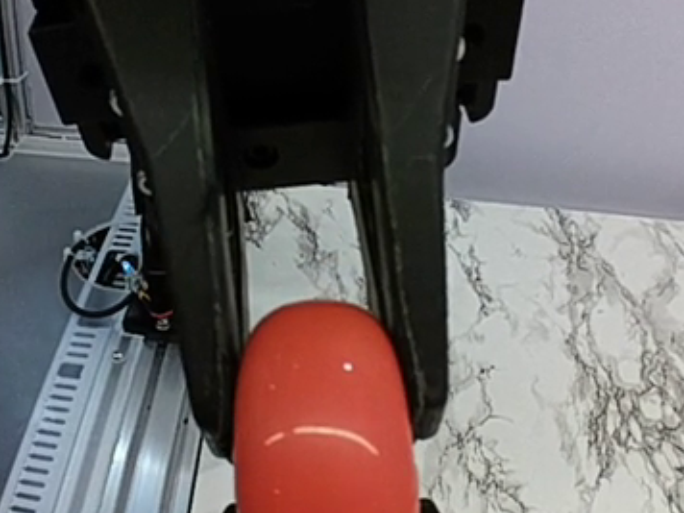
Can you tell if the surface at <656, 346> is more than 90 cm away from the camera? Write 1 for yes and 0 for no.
0

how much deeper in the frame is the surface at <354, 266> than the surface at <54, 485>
21.9 cm

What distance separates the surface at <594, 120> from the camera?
74.4 cm

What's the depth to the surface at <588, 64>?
69.9 cm

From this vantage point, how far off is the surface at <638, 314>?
61.1 cm

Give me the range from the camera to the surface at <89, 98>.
13.2 cm

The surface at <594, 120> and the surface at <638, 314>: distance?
25.8 cm

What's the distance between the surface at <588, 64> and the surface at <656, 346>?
32.8 cm

